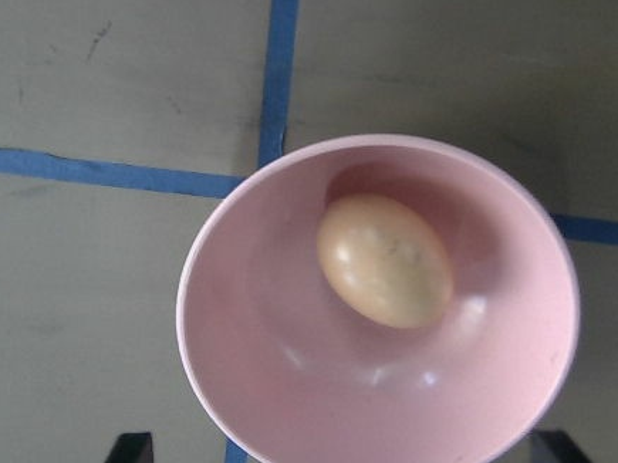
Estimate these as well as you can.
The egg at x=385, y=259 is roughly 0.06 meters across.
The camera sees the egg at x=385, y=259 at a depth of 0.24 meters.
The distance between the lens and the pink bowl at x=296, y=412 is 0.26 meters.
